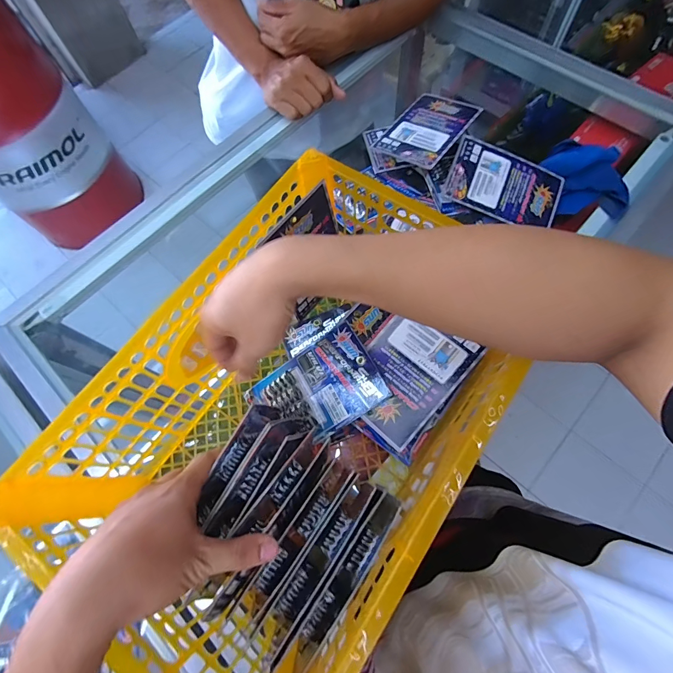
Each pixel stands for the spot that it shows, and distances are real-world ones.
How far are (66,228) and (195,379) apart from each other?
1.796 metres

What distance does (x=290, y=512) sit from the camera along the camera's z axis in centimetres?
32.8

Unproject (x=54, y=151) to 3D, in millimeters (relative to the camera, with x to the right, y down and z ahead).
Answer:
(-1110, -730, 1432)

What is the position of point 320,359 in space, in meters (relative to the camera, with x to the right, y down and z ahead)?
(-0.019, 0.027, 0.434)

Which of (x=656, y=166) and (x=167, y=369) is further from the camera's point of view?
(x=656, y=166)

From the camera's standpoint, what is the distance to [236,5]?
0.639 meters

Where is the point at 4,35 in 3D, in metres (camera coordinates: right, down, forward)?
(-1.127, -1.022, 1.232)

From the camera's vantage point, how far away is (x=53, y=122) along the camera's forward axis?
4.593 ft

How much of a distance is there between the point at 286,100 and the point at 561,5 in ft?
4.451

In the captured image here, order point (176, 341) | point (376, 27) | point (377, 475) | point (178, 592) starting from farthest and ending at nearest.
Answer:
point (376, 27), point (377, 475), point (176, 341), point (178, 592)

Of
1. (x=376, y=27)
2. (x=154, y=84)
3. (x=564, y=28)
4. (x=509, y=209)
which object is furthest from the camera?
(x=154, y=84)

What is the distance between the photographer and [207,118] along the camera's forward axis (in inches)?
33.42

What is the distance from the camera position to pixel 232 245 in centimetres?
34.4

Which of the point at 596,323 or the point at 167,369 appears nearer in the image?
the point at 596,323

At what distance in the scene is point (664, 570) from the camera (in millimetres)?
217

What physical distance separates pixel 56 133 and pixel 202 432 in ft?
5.292

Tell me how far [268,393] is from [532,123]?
79.4 centimetres

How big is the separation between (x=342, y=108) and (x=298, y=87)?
229mm

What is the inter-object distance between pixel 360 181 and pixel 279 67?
16.78 inches

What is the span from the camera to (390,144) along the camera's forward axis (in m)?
0.538

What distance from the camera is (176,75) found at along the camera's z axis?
200.6 centimetres

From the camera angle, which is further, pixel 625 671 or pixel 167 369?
pixel 167 369

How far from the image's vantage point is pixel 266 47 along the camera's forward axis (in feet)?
2.094
